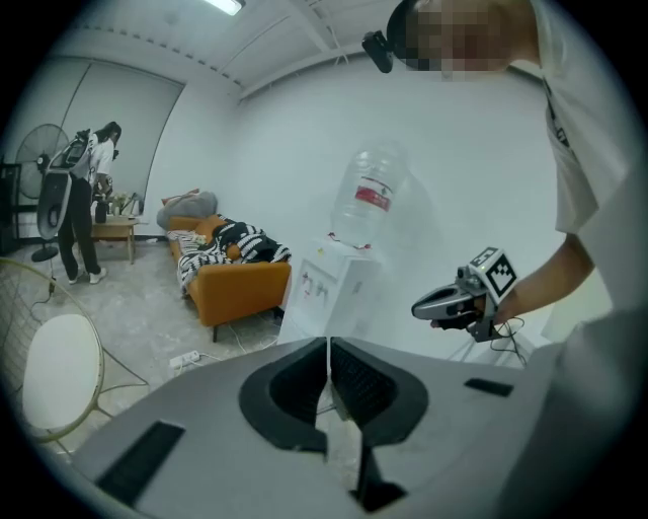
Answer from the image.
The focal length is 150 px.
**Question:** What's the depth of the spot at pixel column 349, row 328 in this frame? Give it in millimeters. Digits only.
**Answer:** 808

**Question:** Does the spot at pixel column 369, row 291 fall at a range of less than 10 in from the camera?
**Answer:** No

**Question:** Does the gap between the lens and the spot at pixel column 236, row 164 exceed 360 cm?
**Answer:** No

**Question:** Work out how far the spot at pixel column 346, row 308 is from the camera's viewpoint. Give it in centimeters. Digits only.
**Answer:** 68.0

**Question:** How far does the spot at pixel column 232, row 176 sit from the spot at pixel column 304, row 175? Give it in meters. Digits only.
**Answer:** 1.464

